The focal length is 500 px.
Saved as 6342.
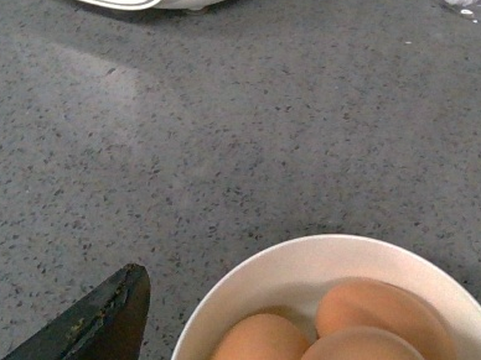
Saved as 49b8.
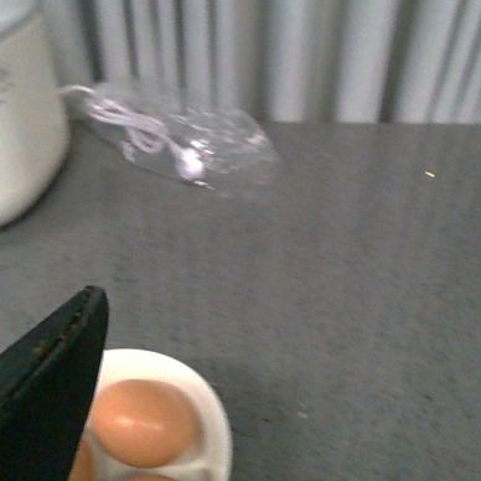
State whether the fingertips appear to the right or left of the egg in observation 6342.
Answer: Left.
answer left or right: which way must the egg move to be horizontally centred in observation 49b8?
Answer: Right.
